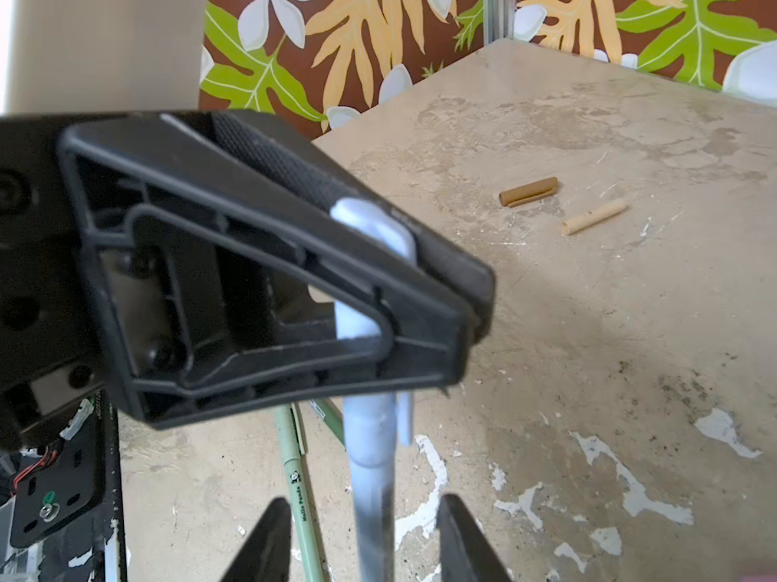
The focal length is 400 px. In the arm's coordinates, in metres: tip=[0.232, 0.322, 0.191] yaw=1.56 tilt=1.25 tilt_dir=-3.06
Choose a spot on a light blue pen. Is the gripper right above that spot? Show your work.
Light blue pen: pixel (370, 493)
Spot straight below the gripper: (365, 533)
Error right in the image ≈ 0.004 m
Error up in the image ≈ 0.005 m
Image right, in the arm's axes = (cos(yaw), sin(yaw)) = (cos(1.56), sin(1.56)) = (0.011, 1.000)
Image up, in the arm's axes = (-sin(yaw), cos(yaw)) = (-1.000, 0.011)
Move = error right × image right + error up × image up = 0.004 × (0.011, 1.000) + 0.005 × (-1.000, 0.011) = (-0.005, 0.004) m
Target = tip + move = (0.232, 0.322) + (-0.005, 0.004) = (0.227, 0.326) m
Distance to move = √((-0.005)² + 0.004²) = 0.006 m
Lined up (within 0.02 m)? 0.006 < 0.02, so yes
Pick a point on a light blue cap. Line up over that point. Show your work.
Light blue cap: pixel (373, 229)
Spot straight below the gripper: (365, 533)
Error right in the image ≈ 0.017 m
Error up in the image ≈ 0.031 m
Image right, in the arm's axes = (cos(yaw), sin(yaw)) = (cos(1.56), sin(1.56)) = (0.011, 1.000)
Image up, in the arm's axes = (-sin(yaw), cos(yaw)) = (-1.000, 0.011)
Move = error right × image right + error up × image up = 0.017 × (0.011, 1.000) + 0.031 × (-1.000, 0.011) = (-0.031, 0.017) m
Target = tip + move = (0.232, 0.322) + (-0.031, 0.017) = (0.201, 0.339) m
Distance to move = √((-0.031)² + 0.017²) = 0.035 m
Lined up to begin with (within 0.02 m)? 0.035 ≥ 0.02, so no
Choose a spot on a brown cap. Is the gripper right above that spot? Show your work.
Brown cap: pixel (527, 191)
Spot straight below the gripper: (365, 533)
Error right in the image ≈ 0.140 m
Error up in the image ≈ 0.321 m
Image right, in the arm's axes = (cos(yaw), sin(yaw)) = (cos(1.56), sin(1.56)) = (0.011, 1.000)
Image up, in the arm's axes = (-sin(yaw), cos(yaw)) = (-1.000, 0.011)
Move = error right × image right + error up × image up = 0.140 × (0.011, 1.000) + 0.321 × (-1.000, 0.011) = (-0.319, 0.144) m
Target = tip + move = (0.232, 0.322) + (-0.319, 0.144) = (-0.087, 0.466) m
Distance to move = √((-0.319)² + 0.144²) = 0.350 m
Lined up (within 0.02 m)? 0.350 ≥ 0.02, so no
